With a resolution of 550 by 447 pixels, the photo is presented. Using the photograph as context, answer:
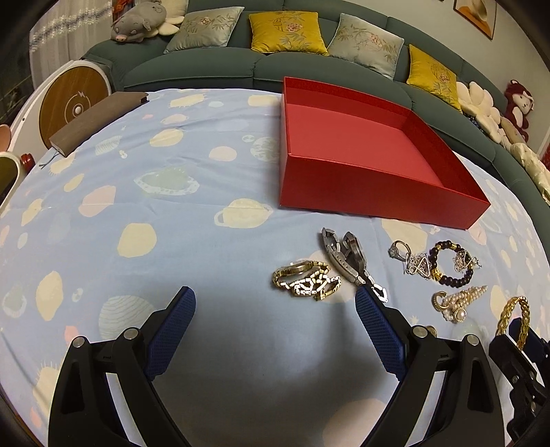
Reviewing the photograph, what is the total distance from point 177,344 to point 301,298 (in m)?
0.078

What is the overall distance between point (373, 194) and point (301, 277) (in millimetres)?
86

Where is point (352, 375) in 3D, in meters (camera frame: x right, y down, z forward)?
(0.046, 0.087, 0.100)

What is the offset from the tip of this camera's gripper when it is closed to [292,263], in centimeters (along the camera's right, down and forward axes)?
(1.1, -1.3, 1.2)

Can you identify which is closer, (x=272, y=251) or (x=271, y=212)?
(x=272, y=251)

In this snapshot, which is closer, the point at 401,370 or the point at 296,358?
the point at 401,370

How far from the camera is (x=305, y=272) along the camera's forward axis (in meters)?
0.133

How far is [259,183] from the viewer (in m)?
0.185

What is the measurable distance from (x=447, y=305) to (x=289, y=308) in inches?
5.26

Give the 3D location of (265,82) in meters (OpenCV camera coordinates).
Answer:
(-0.043, -0.607, 0.718)

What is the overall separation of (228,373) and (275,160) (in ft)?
0.619

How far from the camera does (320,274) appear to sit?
0.127 m

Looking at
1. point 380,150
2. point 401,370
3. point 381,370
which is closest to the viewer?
point 401,370

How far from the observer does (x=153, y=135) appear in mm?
225

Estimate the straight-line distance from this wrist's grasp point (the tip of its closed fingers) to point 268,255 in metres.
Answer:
0.023

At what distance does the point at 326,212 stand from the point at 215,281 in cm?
10.3

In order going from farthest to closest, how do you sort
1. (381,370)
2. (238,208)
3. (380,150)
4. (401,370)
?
(380,150) > (238,208) > (381,370) > (401,370)

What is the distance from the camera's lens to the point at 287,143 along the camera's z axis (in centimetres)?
14.3

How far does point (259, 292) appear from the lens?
5.05 inches

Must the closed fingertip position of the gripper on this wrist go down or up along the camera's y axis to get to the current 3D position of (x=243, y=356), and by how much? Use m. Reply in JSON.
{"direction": "down", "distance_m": 0.035}

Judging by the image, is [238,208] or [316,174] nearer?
[316,174]

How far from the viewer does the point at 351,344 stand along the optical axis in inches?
4.44

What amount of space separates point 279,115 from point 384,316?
0.942ft

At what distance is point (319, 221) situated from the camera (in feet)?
0.548

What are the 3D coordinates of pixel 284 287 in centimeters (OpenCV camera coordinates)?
(0.5, 3.4, 12.5)

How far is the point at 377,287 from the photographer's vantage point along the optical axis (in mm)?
131

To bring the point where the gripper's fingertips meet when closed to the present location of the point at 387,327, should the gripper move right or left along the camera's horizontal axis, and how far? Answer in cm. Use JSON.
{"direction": "right", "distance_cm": 4.7}
